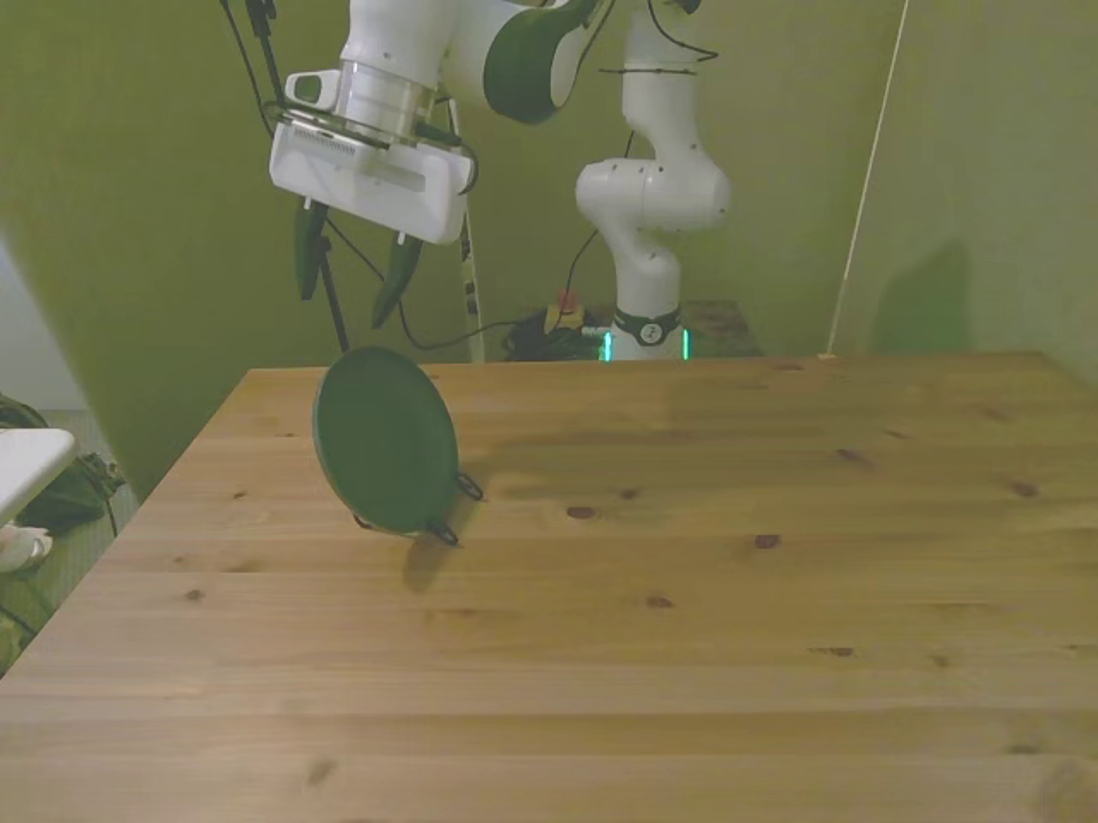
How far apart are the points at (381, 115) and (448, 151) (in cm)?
6.2
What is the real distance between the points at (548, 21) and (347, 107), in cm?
19.1
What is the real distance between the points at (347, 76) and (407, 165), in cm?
8.4
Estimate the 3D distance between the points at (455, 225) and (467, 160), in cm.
5.7
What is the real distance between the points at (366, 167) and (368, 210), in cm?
3.8
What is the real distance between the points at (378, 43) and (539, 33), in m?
0.139
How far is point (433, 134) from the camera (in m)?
0.588
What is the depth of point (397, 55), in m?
0.556
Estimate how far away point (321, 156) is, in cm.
61.8
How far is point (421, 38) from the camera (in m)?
0.558
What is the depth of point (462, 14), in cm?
60.2
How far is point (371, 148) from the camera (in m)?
0.599
